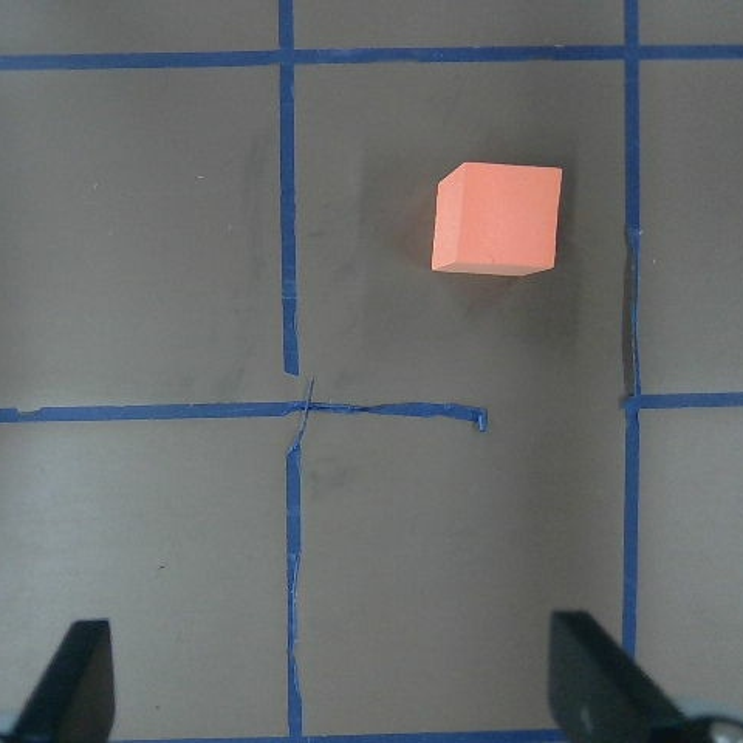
> How far must the jaws travel forward to reach the level of the orange block, in millimetres? Digits only.
285
> Is the orange block on the left or right of the gripper as seen in the photo?
right
